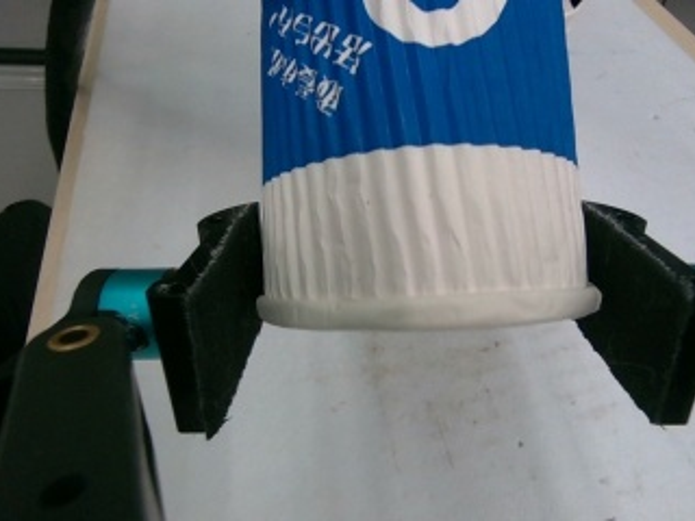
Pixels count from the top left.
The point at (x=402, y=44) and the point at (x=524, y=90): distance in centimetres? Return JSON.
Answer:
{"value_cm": 2.3}
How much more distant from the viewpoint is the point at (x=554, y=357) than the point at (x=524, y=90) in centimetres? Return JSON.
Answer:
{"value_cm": 14.8}
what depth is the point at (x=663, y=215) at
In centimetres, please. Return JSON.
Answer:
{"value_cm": 29.3}
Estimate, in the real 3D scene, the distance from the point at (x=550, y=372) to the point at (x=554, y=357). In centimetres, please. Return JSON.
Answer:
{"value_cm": 0.9}
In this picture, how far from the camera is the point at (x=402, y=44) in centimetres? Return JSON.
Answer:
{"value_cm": 7.8}
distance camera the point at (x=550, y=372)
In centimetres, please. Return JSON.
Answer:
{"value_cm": 22.4}
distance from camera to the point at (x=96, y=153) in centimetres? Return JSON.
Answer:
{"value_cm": 28.9}
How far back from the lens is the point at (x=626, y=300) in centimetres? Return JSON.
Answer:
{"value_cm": 8.9}
